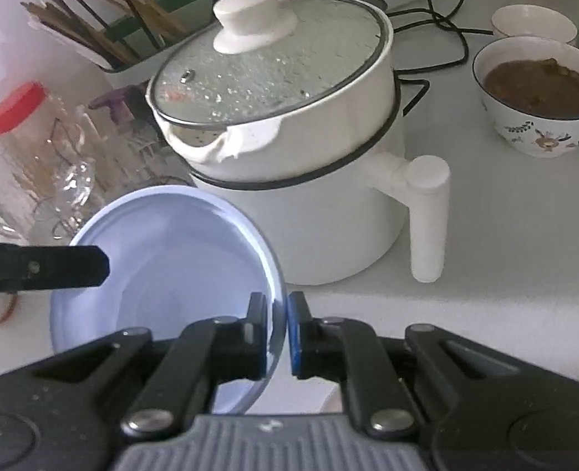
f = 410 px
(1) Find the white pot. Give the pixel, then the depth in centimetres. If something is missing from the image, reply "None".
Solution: (311, 193), 25 cm
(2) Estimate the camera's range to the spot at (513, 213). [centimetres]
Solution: 33 cm
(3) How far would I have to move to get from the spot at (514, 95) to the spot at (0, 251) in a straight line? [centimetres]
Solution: 42 cm
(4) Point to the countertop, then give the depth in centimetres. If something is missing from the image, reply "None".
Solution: (543, 249), 30 cm
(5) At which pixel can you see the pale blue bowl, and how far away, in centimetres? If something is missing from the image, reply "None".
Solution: (178, 271), 18 cm
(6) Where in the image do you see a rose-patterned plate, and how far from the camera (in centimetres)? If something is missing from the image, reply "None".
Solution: None
